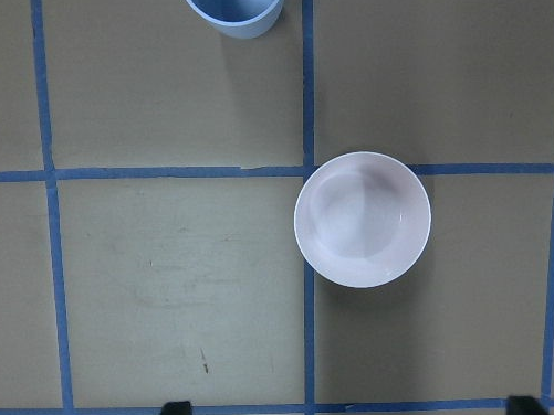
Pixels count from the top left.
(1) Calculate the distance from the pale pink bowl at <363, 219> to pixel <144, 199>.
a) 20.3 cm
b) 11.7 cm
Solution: a
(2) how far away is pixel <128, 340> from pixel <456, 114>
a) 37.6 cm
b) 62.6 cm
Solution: a
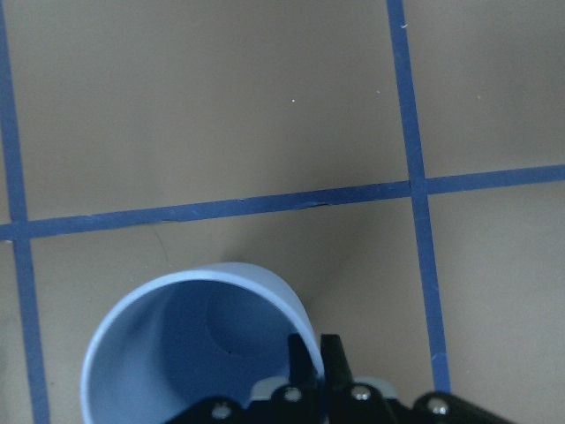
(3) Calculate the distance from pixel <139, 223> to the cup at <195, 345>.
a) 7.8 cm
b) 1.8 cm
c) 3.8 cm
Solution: a
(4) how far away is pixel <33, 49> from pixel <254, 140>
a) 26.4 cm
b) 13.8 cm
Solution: b
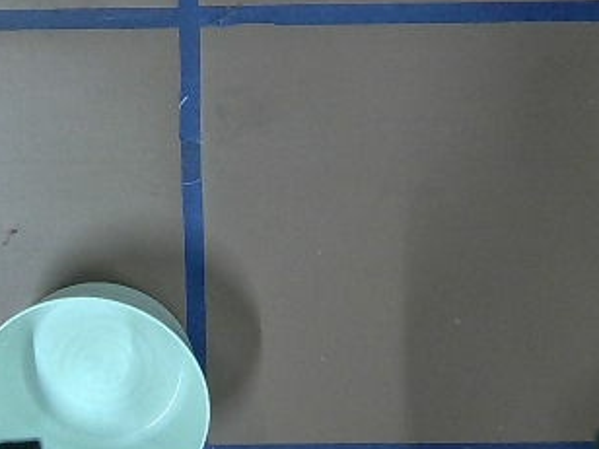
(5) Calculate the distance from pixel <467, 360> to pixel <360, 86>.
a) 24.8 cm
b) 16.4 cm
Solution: b
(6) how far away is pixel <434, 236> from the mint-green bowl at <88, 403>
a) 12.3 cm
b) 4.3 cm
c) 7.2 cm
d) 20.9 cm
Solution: d
